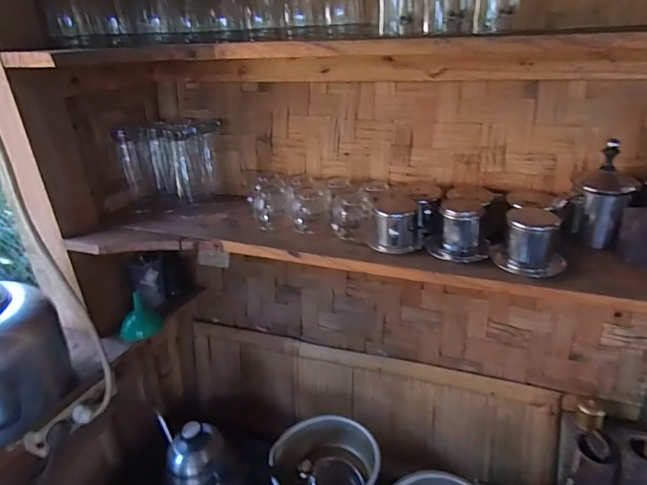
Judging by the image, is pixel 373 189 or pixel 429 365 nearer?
pixel 373 189

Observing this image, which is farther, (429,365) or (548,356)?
(429,365)

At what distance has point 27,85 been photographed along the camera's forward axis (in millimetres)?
647

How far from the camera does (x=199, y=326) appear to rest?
104.4cm

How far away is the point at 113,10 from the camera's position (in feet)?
2.449

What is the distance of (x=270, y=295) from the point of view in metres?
0.962

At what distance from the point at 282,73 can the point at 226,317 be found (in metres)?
0.576

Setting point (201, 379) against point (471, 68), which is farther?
point (201, 379)

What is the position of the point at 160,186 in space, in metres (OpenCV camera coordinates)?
(-0.324, -0.114, 0.837)

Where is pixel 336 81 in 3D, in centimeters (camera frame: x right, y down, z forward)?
(2.6, -29.9, 74.2)

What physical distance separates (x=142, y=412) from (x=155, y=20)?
0.817m

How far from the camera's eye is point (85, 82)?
27.89 inches

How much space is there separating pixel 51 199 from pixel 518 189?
792 mm

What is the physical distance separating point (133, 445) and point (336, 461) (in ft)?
1.496

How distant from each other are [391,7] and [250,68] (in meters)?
0.295

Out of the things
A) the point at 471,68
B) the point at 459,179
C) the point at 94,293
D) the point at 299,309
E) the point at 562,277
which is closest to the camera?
the point at 562,277

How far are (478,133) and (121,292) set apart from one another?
2.485 feet

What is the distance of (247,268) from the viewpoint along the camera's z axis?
96.2 cm

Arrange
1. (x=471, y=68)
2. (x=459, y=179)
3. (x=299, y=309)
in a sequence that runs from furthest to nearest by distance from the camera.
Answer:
(x=299, y=309)
(x=459, y=179)
(x=471, y=68)

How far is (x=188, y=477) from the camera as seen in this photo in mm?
744

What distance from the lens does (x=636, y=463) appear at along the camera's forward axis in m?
0.607

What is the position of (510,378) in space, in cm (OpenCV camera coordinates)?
(36.4, 26.2, 80.1)

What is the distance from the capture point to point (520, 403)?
2.582 feet
